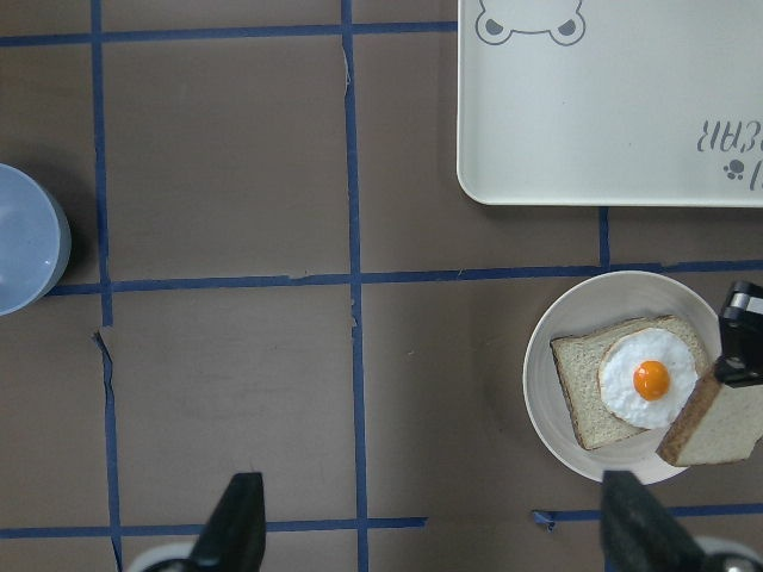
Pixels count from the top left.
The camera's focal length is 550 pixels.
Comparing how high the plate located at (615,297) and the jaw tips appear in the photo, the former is higher.
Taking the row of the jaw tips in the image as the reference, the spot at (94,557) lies below it.
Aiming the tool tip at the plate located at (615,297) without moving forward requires 20 centimetres to the right and 1 centimetre up.
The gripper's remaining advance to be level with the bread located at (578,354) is 35 centimetres.
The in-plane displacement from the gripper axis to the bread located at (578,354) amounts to 16 centimetres to the right and 4 centimetres down.
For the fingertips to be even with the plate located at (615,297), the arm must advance 37 centimetres.
